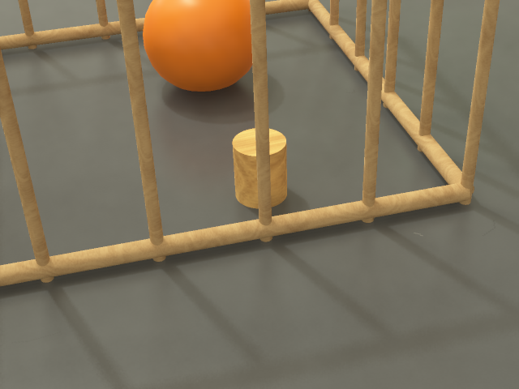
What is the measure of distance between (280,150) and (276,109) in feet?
0.327

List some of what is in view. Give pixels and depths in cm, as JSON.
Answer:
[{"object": "cylinder", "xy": [249, 168], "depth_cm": 39.6}]

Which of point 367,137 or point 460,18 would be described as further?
point 460,18

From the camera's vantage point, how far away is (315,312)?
0.347 meters

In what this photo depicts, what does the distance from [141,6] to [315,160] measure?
0.836ft

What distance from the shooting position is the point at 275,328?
34.0cm

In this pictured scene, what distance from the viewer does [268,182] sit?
368mm

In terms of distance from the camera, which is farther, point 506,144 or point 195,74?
point 195,74

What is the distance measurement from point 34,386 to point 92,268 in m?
0.067

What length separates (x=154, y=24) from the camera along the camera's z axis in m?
0.478

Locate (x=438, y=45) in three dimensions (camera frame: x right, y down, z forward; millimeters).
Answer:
(90, -75, 411)

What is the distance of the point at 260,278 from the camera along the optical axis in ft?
1.200

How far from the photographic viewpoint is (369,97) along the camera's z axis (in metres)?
0.358

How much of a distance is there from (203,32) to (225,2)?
0.023 m

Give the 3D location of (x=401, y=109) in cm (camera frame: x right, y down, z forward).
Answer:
(8.1, -4.9, 46.5)

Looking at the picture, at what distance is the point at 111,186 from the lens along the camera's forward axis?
42.9 cm

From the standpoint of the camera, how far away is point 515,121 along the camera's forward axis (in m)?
0.469

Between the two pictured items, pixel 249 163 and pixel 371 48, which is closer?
pixel 371 48
